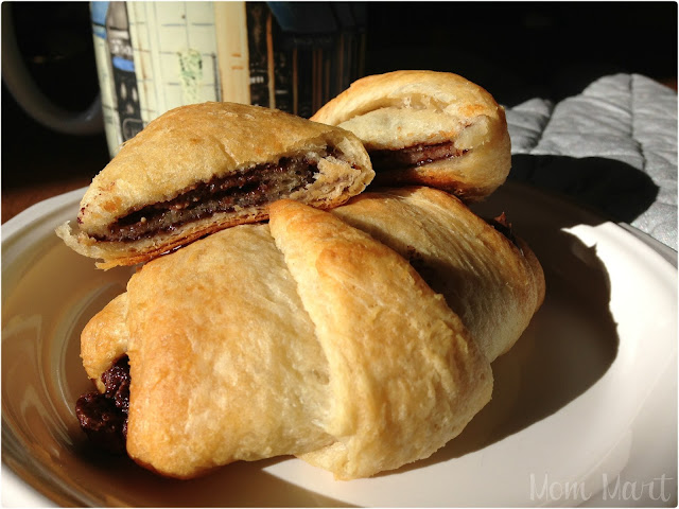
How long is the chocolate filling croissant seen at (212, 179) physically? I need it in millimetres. 70
